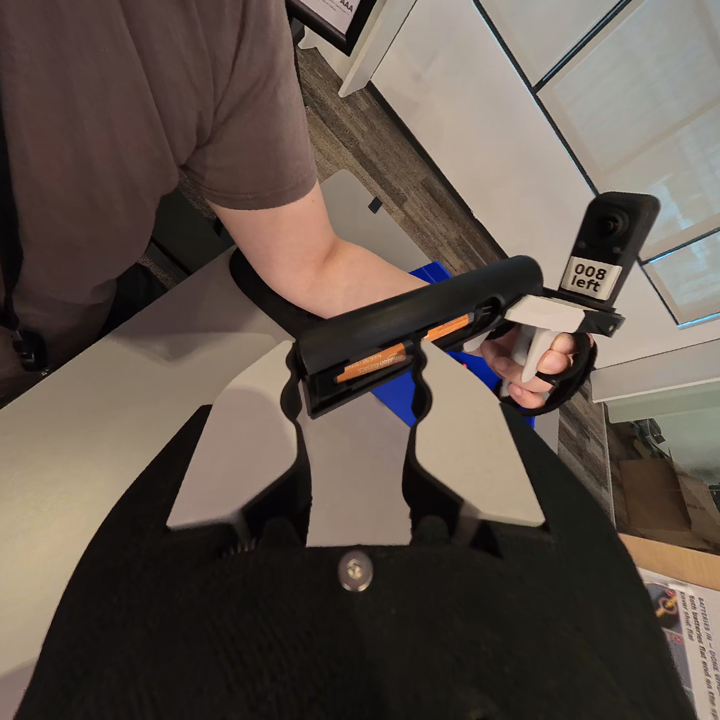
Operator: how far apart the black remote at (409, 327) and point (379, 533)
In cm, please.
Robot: ~33.2cm
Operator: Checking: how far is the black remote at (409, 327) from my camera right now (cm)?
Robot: The depth is 14.0cm.
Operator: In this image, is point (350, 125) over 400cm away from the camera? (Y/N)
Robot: N
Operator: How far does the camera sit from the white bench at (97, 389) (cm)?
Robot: Depth: 26.7cm.
